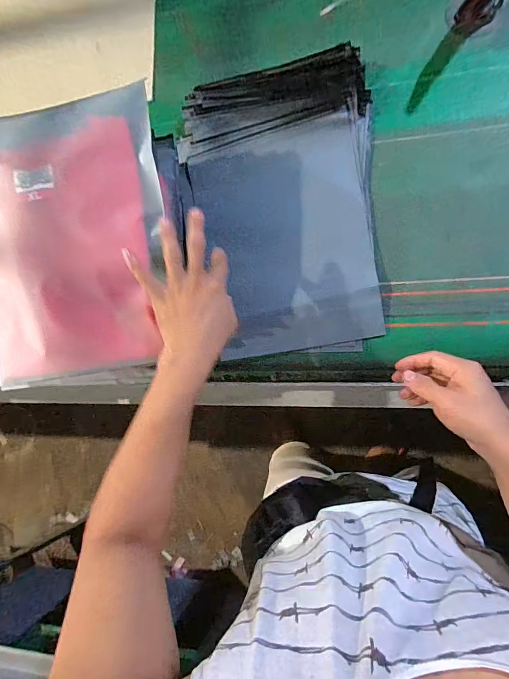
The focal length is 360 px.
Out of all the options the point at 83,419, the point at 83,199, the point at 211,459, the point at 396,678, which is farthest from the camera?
the point at 83,419

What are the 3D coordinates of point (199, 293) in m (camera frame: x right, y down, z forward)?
(-0.061, -0.047, 0.423)

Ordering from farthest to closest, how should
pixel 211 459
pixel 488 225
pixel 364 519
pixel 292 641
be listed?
1. pixel 211 459
2. pixel 488 225
3. pixel 364 519
4. pixel 292 641

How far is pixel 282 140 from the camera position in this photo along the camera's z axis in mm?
595

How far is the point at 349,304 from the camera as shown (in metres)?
0.546

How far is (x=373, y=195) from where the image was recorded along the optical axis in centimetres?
57.7

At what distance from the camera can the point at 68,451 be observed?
1721 millimetres

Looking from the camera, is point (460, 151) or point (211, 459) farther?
point (211, 459)

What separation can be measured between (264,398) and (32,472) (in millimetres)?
1688

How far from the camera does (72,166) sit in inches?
18.35

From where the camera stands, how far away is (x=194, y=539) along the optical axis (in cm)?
143.1

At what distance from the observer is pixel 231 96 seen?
24.27 inches

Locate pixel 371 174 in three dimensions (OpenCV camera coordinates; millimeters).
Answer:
(175, -239, 577)

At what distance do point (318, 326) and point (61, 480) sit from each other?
1708mm

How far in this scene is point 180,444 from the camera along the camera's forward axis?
403 mm

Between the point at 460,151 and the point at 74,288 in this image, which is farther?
the point at 460,151

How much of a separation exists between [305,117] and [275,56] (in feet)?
0.390

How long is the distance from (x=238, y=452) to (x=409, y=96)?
1.194 meters

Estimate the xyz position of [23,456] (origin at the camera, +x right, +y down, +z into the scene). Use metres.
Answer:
(-1.123, 0.585, 1.742)

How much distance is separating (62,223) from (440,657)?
0.539 meters

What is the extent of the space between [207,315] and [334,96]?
0.393 metres

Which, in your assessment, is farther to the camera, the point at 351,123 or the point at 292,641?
the point at 351,123

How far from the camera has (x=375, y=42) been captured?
594 millimetres
